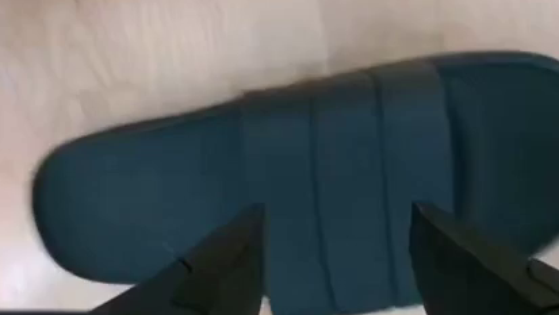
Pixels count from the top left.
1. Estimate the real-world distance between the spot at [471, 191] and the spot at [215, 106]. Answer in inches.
4.4 inches
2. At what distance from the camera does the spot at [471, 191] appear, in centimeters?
16.9 centimeters
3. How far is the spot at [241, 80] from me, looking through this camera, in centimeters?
19.9 centimeters
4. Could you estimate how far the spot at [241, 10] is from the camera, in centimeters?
19.1 centimeters
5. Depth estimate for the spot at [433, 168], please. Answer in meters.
0.142 meters
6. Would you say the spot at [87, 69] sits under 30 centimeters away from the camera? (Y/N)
Y
